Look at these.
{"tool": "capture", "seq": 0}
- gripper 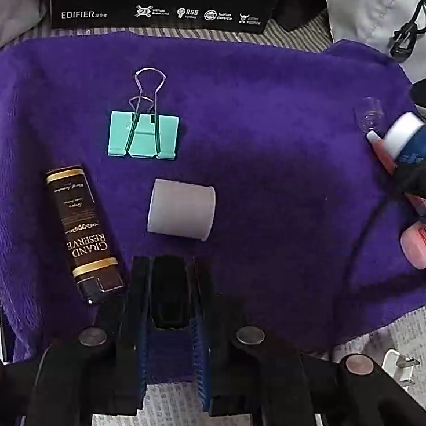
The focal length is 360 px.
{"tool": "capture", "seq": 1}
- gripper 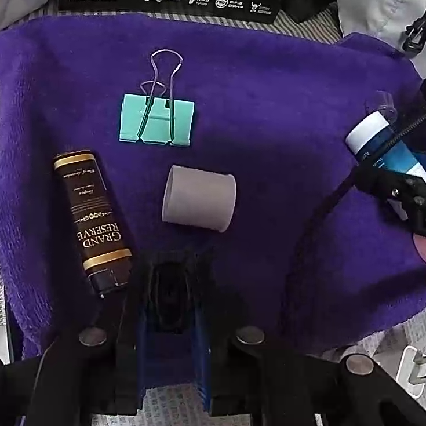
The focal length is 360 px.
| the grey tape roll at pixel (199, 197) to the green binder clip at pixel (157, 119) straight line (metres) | 0.060 |
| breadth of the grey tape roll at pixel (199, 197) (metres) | 0.034 |
